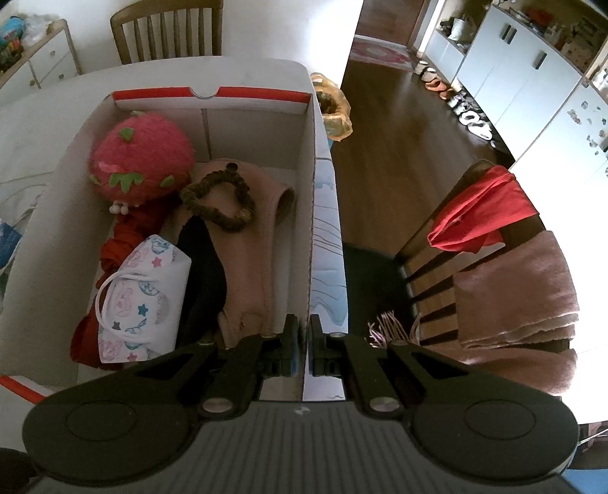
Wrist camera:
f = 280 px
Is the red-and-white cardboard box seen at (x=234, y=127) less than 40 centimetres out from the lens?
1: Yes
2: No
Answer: 1
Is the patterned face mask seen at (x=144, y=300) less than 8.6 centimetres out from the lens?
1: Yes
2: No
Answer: 2
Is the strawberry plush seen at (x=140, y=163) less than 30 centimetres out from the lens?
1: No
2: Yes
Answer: 2
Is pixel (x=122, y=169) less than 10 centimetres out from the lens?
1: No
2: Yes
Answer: 1
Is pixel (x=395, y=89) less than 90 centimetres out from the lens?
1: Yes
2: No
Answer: 2
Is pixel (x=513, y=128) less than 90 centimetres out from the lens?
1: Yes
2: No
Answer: 2
